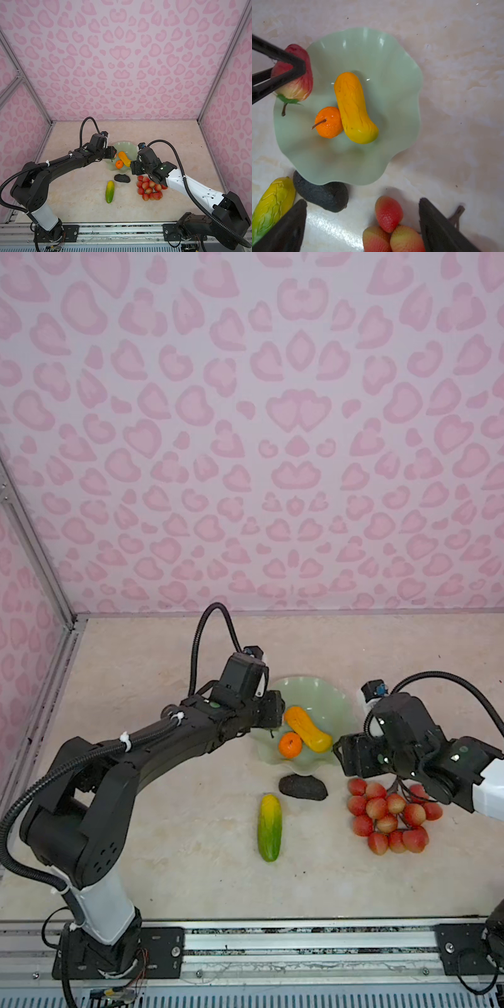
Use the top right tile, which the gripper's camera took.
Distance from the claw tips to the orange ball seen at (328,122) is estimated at 5.8 inches.
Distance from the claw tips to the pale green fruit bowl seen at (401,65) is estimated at 7.0 inches.
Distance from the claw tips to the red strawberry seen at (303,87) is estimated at 5.9 inches.
